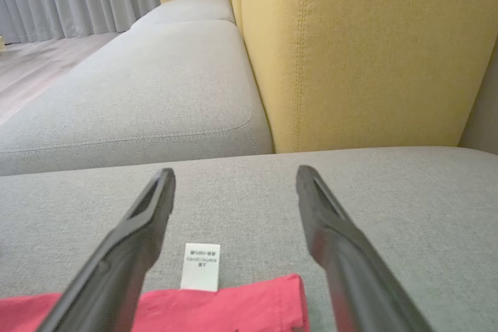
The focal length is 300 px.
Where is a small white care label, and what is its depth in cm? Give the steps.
Location: (201, 266)
Edges: (198, 290), (202, 243)
Size in pixels = √((202 - 198)² + (290 - 243)²) = 47 px
True size ≈ 3.2 cm
Distance from the camera = focal length · true size / size in pixels = 300 · 3.2 / 47 = 20.4 cm
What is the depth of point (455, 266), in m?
0.222
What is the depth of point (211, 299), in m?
0.206
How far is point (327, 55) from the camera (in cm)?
41.1
